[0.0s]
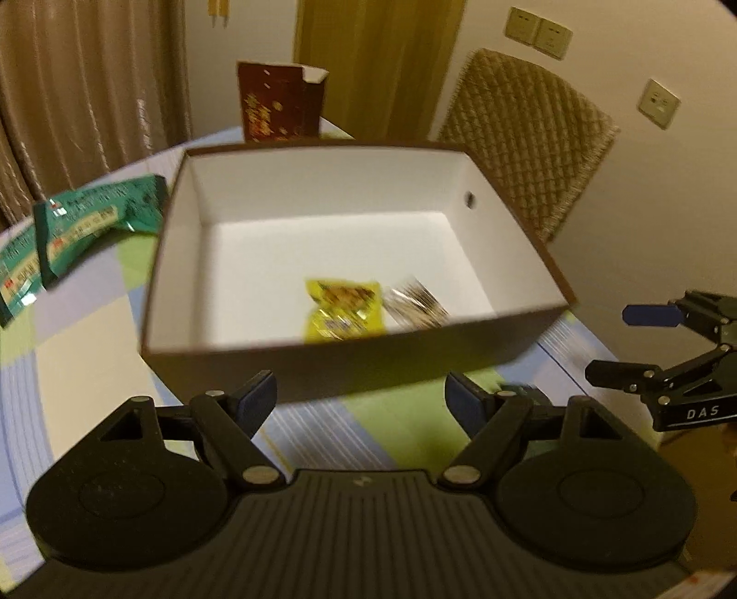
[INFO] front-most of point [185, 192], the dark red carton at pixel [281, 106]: point [185, 192]
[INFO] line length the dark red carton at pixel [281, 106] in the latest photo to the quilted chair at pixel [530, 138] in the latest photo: 59.5cm
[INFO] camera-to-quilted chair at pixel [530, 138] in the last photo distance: 69.3cm
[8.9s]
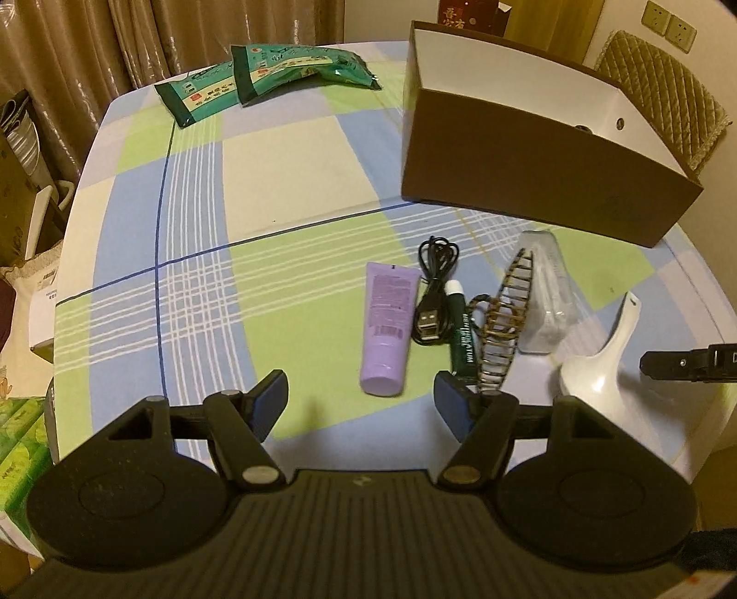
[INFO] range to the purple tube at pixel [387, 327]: 22.2cm
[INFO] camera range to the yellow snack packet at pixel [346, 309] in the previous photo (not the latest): 33.9cm
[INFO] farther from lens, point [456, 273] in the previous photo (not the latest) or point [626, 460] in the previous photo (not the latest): point [456, 273] in the previous photo (not the latest)
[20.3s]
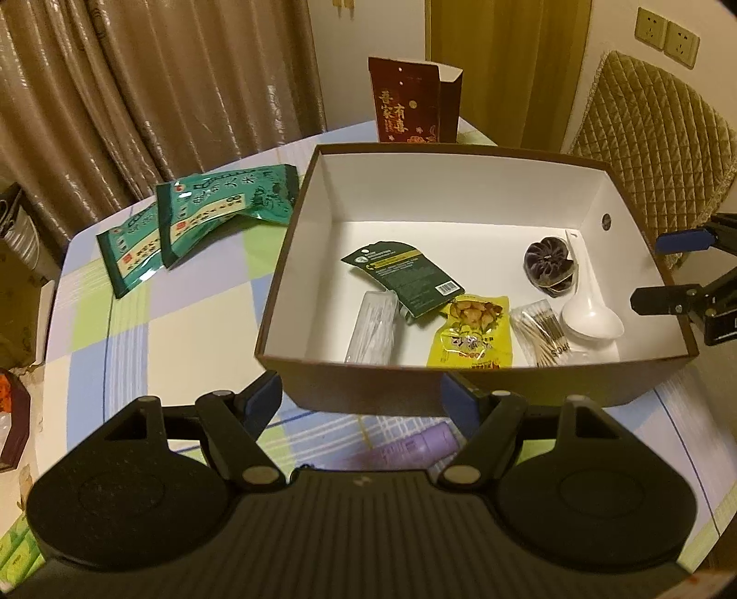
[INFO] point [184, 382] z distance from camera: 32.2cm
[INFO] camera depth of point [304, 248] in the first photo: 40.2cm
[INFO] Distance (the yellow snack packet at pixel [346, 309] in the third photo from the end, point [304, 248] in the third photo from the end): 10.7cm
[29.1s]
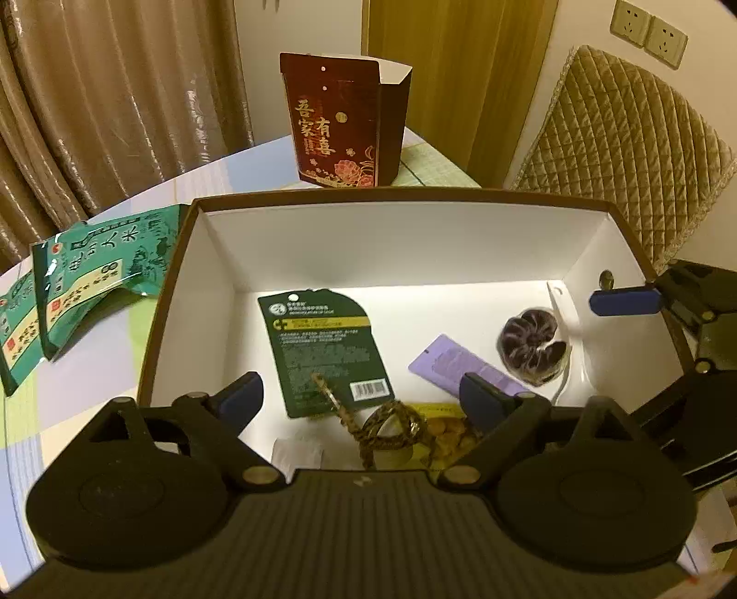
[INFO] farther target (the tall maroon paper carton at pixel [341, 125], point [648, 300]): the tall maroon paper carton at pixel [341, 125]
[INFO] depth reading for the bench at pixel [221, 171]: 41.6cm
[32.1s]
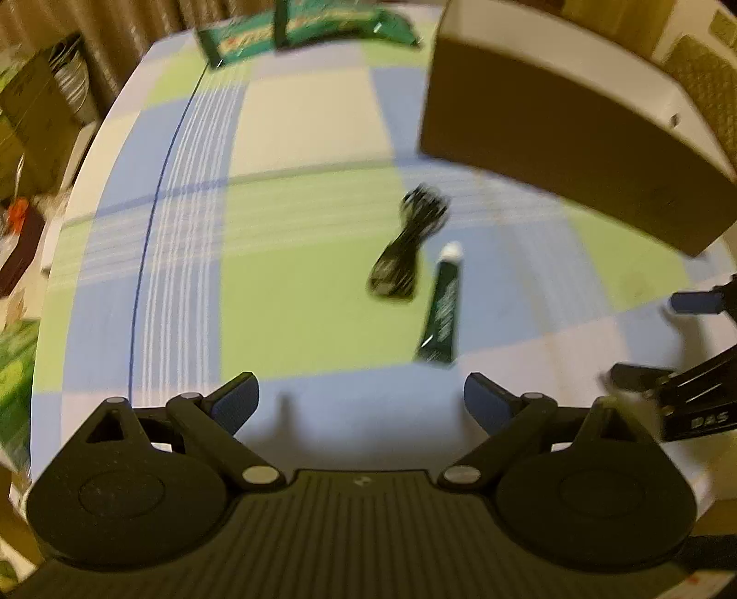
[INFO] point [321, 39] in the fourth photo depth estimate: 49.0cm
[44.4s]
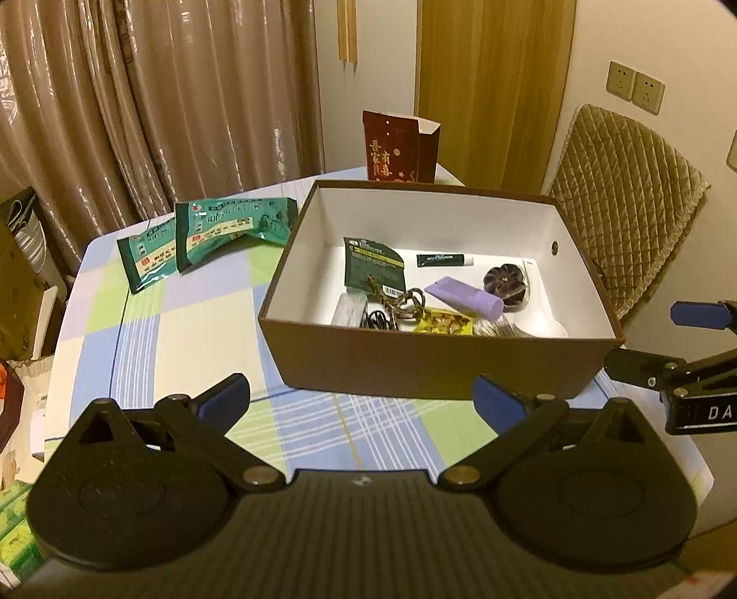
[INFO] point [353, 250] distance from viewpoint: 46.1cm
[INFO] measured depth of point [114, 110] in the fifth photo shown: 33.2cm
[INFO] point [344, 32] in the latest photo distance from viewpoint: 79.2cm
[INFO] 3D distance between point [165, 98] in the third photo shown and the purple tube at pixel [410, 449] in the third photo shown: 141.2cm
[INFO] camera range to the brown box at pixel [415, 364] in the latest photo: 29.8cm
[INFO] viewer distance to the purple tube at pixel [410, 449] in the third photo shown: 25.3cm
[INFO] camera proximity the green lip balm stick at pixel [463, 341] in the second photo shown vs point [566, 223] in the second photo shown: the green lip balm stick at pixel [463, 341] in the second photo shown
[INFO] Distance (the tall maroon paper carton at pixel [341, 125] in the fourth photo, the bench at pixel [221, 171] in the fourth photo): 20.2cm
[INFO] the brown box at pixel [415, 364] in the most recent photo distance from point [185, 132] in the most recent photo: 141.2cm
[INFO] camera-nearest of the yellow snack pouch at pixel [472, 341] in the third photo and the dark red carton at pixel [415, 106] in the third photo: the yellow snack pouch
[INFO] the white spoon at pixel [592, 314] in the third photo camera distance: 32.4cm
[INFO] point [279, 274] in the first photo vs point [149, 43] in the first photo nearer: point [279, 274] in the first photo
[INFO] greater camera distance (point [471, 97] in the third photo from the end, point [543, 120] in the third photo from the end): point [543, 120] in the third photo from the end
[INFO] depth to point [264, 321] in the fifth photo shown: 21.7cm
